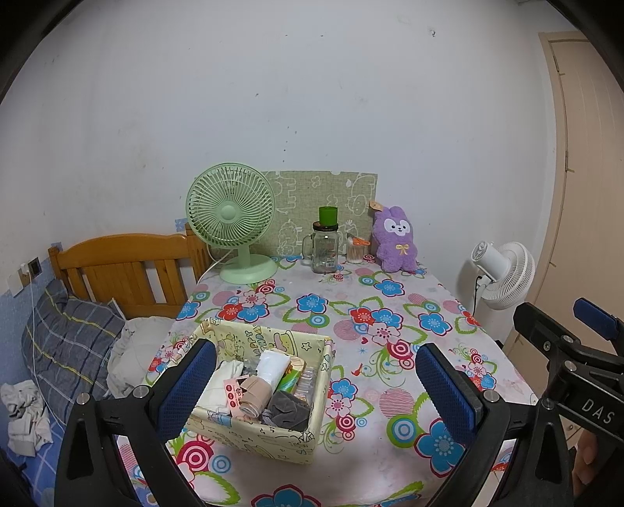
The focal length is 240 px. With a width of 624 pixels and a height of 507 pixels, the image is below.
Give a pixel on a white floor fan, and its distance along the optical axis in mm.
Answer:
(503, 273), 714 mm

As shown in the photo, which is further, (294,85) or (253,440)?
(294,85)

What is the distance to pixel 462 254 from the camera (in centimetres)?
89.3

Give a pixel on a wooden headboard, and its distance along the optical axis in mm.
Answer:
[125, 269], 740 mm

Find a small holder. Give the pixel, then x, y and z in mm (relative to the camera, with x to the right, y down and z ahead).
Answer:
(357, 252), at (138, -65, 759)

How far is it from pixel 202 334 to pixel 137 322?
49.7 cm

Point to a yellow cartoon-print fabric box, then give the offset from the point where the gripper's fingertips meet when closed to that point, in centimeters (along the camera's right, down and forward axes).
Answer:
(273, 439), offset (-4.1, 13.3, 6.7)

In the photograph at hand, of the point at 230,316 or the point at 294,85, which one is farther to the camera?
the point at 294,85

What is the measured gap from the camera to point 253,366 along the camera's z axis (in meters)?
0.35

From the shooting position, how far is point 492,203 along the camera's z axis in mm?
800

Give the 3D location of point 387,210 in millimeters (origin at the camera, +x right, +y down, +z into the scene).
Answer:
(244, -208, 761)

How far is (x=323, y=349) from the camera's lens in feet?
1.01

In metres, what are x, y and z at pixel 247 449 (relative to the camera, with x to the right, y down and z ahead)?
(-0.085, 0.224, 0.235)

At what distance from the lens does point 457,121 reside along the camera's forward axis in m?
0.64

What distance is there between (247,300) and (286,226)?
31.1cm

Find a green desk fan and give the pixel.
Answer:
(230, 222)

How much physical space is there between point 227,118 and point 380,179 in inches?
21.19

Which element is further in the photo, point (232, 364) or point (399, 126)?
point (399, 126)

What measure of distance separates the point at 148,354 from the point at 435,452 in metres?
0.63

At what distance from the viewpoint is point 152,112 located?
1.759ft

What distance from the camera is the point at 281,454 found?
22.0 centimetres

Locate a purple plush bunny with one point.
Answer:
(394, 240)

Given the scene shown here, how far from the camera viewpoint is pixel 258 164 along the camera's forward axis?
26.95 inches
